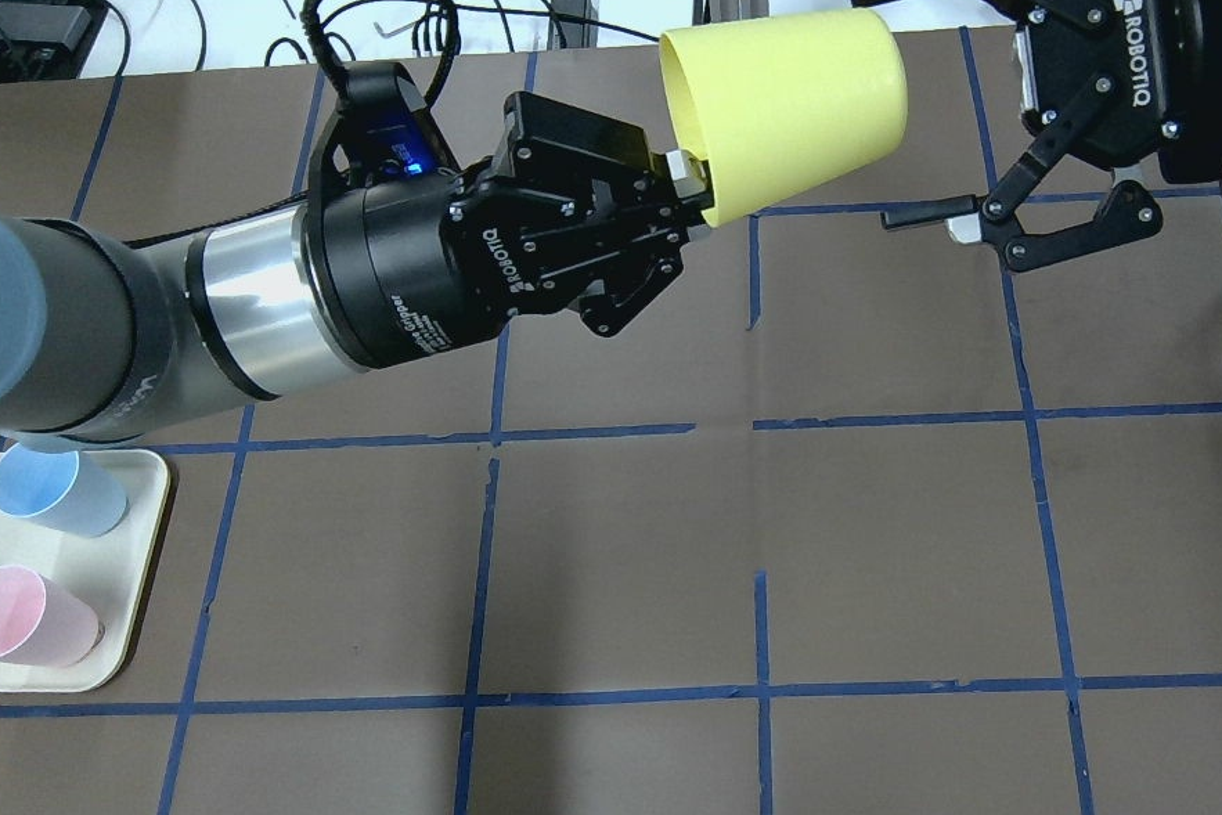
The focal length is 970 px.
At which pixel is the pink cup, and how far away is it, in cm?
(6, 613), 80.6 cm
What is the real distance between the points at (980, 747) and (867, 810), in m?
0.103
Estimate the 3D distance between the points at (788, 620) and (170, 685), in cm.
52.2
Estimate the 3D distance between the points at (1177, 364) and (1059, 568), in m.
0.230
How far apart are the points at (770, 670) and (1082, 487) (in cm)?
31.5
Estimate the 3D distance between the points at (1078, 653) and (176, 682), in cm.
75.1
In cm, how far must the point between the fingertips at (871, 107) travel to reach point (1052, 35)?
7.3
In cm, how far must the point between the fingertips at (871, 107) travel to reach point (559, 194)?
13.2
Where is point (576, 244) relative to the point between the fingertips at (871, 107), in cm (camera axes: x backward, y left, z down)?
-1.5, 12.3, 5.3
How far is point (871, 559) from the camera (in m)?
0.828
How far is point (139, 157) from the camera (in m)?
1.062
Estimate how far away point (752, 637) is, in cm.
80.3
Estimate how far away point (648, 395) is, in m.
0.905
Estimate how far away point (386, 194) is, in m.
0.391
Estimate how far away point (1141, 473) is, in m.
0.842
